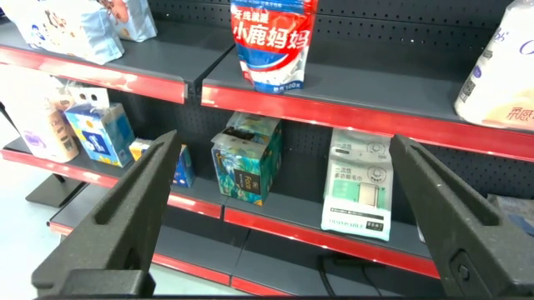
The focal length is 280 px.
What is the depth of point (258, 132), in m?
0.703
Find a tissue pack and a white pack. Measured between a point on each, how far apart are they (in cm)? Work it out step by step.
Tissue pack: at (98, 123), depth ≈ 75.2 cm
White pack: at (359, 187), depth ≈ 71.4 cm
Gap in the image plane ≈ 72.2 cm
Depth gap = 75.2 - 71.4 = 3.8 cm
Total distance = √(gap in the image plane² + depth gap²) = √(72.2² + 3.8²) = 72.3 cm
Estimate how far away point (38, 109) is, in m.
0.775
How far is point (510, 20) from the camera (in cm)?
35.3
